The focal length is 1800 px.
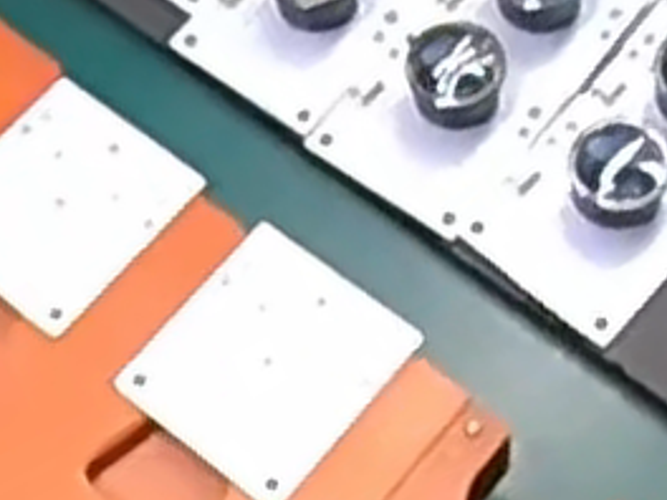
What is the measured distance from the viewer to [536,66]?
42.4 centimetres

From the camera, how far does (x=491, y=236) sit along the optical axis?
1.337ft

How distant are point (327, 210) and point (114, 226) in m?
0.06

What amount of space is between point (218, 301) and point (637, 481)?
99mm

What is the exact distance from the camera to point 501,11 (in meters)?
0.43

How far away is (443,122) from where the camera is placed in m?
0.42

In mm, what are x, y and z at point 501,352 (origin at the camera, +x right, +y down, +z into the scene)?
(38, 23, 404)

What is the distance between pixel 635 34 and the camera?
1.409 feet

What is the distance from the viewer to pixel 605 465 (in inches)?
15.38

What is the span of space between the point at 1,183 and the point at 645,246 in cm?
14.4

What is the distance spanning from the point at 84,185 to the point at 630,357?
0.410 feet

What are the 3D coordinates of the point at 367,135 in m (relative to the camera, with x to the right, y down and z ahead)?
(0.008, -0.027, 0.422)

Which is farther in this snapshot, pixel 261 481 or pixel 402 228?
pixel 402 228

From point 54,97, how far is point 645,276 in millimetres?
138

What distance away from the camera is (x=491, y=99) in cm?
41.9

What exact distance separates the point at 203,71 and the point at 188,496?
120 millimetres

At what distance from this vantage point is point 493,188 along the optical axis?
1.354ft

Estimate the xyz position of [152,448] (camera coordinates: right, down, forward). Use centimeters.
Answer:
(-3.6, 4.0, 36.3)

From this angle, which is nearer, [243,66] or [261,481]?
[261,481]

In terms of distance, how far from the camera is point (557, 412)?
0.40 m

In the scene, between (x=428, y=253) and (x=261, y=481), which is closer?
(x=261, y=481)
